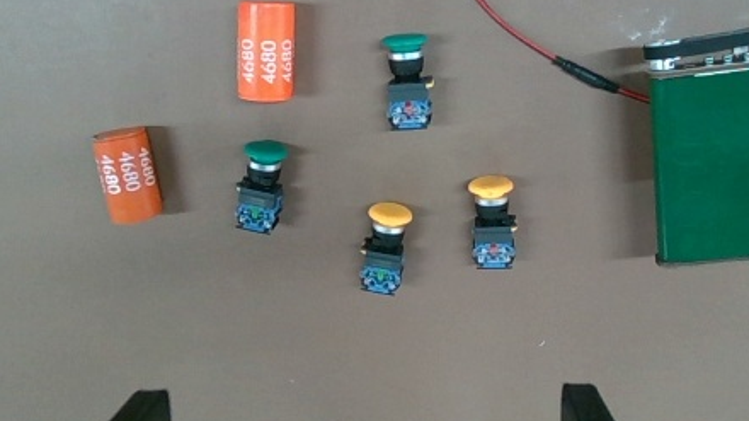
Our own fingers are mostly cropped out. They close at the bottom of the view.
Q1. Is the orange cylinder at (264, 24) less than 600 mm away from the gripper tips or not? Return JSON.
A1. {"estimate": true}

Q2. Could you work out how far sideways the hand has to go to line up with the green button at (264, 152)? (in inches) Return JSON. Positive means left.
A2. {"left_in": 4.7}

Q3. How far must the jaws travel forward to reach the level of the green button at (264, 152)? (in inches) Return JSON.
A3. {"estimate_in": 16.3}

